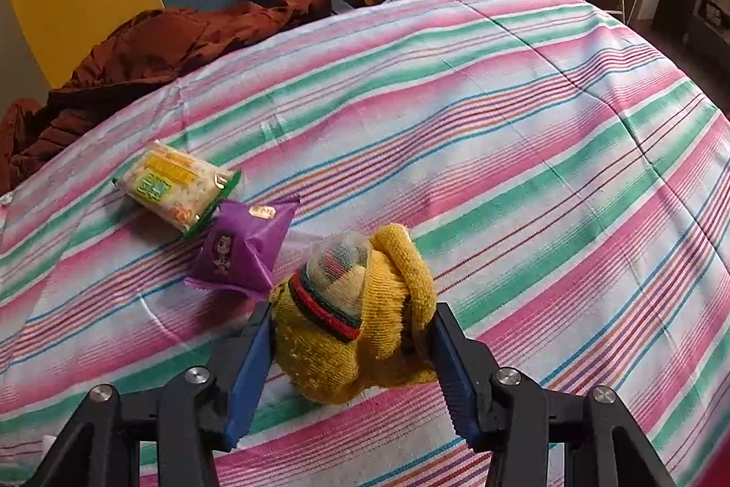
breadth of the yellow knitted hat (centimeters) = 5.4
the purple packet at <237, 256> observed depth (centimeters) = 16.7
the yellow knitted hat/the snack packet at <172, 183> closer to camera = yellow knitted hat
